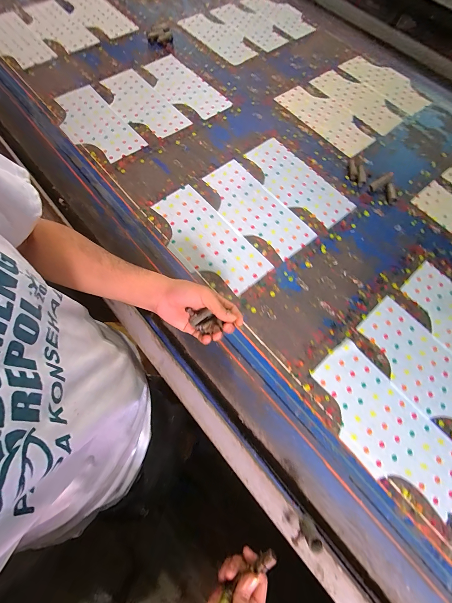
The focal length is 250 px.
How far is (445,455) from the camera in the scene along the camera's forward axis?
0.426 m

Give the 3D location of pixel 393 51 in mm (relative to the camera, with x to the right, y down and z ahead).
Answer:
(627, -933, 904)

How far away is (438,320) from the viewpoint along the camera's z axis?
0.520m

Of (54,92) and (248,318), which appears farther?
(54,92)

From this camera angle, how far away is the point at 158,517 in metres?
0.878

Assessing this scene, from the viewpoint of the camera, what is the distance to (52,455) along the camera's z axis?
0.249 m

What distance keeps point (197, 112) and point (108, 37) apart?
452mm

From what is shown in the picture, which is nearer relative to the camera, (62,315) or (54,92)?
(62,315)

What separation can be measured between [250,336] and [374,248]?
37.0 centimetres

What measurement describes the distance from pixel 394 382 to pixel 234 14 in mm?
1297

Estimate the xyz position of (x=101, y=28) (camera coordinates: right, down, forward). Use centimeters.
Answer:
(-41.2, -91.4, 85.6)

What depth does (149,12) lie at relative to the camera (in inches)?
36.17

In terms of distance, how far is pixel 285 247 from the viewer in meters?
0.583

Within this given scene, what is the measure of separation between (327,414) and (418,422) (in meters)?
0.169

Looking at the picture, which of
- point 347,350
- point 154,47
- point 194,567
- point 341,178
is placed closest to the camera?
point 347,350

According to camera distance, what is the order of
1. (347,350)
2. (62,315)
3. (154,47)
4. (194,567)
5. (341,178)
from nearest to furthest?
(62,315) → (347,350) → (341,178) → (154,47) → (194,567)

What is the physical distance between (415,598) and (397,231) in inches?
26.79

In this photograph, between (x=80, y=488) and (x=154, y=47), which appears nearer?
(x=80, y=488)

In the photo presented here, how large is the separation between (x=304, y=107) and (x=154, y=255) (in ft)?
2.201

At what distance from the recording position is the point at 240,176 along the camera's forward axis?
25.91 inches

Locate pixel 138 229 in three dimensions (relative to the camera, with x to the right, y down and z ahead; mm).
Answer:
(-201, -170, 595)

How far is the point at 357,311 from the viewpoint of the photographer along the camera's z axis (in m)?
0.528

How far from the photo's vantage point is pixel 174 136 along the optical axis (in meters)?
0.709
